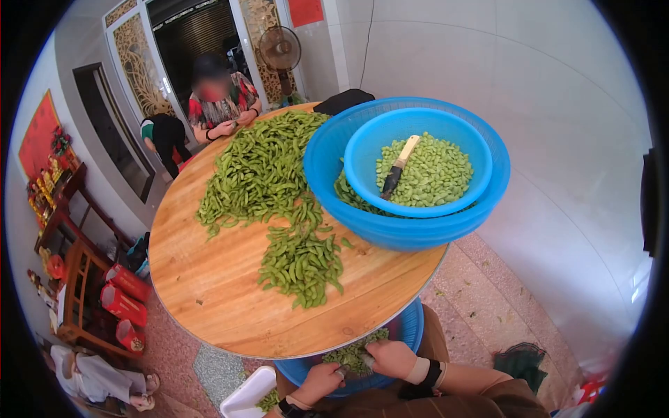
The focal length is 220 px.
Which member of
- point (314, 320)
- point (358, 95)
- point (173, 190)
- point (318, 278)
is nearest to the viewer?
point (314, 320)

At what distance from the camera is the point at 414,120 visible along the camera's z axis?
18.12 inches

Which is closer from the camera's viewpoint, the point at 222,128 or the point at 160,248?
the point at 160,248

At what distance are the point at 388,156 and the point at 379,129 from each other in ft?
0.219

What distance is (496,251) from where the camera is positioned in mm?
1118

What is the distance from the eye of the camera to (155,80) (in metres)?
1.686

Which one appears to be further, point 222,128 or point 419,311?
point 222,128

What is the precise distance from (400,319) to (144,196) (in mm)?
2812

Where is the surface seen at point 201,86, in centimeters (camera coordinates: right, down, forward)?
(-74.3, -66.4, 92.7)

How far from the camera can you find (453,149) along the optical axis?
0.410 metres

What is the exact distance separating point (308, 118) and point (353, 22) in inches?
64.48

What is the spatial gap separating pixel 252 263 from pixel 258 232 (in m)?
0.093

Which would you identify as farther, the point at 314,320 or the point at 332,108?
the point at 332,108

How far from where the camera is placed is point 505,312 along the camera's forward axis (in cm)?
84.4

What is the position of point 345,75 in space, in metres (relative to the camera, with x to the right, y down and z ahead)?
(0.128, -1.187, 1.742)

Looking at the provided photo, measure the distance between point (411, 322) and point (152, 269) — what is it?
0.826 meters

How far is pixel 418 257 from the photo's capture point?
429 mm

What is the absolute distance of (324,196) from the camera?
35.8cm

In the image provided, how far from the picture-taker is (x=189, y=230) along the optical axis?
1.967 ft

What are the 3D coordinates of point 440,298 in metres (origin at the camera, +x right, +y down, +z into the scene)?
(0.615, 0.540, 1.016)

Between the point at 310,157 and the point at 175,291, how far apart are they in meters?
0.528

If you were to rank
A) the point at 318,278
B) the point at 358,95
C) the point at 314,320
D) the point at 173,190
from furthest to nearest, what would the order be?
the point at 358,95
the point at 173,190
the point at 318,278
the point at 314,320

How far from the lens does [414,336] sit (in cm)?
42.8
